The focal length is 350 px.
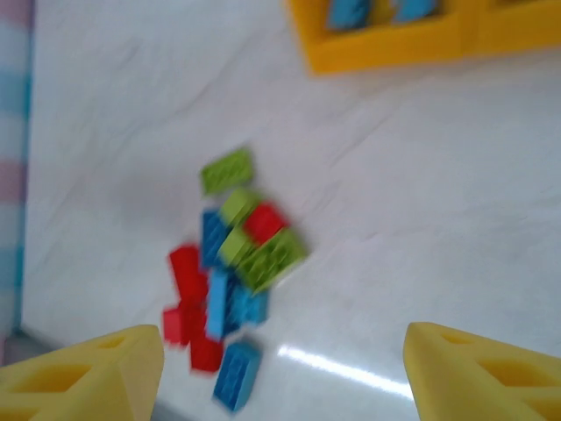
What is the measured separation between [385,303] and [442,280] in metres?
0.049

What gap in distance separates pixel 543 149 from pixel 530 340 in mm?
130

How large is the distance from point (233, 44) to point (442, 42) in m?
0.227

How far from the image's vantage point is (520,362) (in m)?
0.069

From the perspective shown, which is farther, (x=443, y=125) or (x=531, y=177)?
(x=443, y=125)

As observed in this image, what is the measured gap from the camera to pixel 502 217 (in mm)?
241

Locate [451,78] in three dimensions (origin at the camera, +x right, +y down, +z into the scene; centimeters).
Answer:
(13.3, -10.1, 26.0)

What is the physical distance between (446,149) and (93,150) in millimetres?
490

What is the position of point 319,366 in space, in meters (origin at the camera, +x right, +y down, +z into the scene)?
(0.040, 0.142, 0.316)

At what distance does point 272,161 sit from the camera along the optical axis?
1.139 feet

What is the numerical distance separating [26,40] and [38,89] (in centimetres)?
14.8

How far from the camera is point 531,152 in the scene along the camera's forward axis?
233 mm

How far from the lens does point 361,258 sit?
0.296 metres

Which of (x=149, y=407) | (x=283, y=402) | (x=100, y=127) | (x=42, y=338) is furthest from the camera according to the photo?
(x=42, y=338)

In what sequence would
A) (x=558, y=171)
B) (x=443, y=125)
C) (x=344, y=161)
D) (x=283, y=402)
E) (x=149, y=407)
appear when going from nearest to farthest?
(x=149, y=407), (x=558, y=171), (x=443, y=125), (x=344, y=161), (x=283, y=402)

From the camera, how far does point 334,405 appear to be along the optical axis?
307mm

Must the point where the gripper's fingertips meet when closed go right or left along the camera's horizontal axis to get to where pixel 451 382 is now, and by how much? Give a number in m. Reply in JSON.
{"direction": "right", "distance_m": 0.034}

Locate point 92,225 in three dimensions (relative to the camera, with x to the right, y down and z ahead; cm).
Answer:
(-28.1, 2.2, 52.3)

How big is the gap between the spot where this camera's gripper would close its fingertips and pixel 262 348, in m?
0.278

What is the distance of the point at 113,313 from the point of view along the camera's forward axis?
49.0 centimetres

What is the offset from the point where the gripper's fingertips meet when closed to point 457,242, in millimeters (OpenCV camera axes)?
(134, -12, 164)

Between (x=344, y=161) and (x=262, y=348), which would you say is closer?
(x=344, y=161)

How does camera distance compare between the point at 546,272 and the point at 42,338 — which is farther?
the point at 42,338

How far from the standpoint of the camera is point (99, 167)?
0.515m

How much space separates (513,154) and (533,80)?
0.051 m

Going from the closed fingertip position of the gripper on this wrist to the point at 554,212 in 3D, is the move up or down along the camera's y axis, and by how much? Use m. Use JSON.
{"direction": "up", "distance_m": 0.034}

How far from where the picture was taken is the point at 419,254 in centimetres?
27.1
